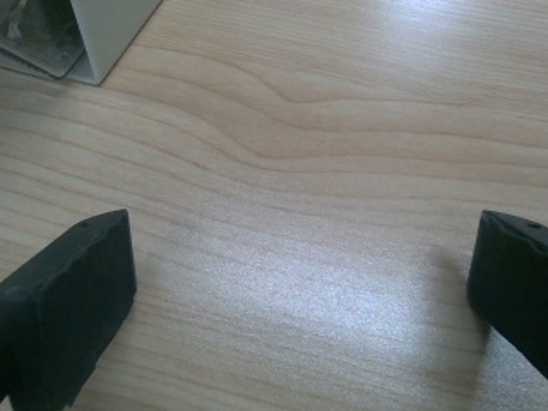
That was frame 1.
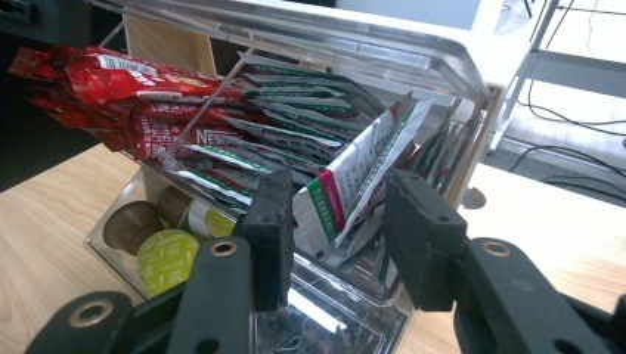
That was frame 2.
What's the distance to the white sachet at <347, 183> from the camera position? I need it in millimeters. 160 millimeters
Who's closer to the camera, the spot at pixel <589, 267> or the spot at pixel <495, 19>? The spot at pixel <589, 267>
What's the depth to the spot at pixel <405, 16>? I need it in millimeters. 1628 millimeters
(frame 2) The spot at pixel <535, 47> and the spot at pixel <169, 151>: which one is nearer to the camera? The spot at pixel <169, 151>
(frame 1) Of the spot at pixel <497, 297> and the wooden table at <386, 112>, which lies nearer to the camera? The spot at pixel <497, 297>
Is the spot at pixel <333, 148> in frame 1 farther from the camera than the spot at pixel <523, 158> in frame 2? No
